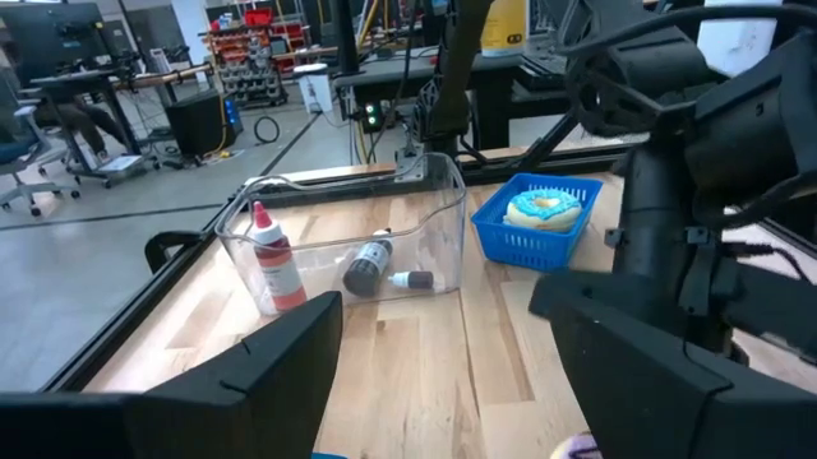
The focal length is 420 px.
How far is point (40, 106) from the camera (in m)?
3.600
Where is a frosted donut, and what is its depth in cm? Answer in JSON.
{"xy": [543, 209], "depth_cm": 45.2}
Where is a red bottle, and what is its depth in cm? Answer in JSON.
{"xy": [276, 262], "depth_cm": 41.2}
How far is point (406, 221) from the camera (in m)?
0.608
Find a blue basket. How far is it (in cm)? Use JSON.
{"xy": [538, 249], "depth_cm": 43.9}
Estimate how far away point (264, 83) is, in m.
5.130
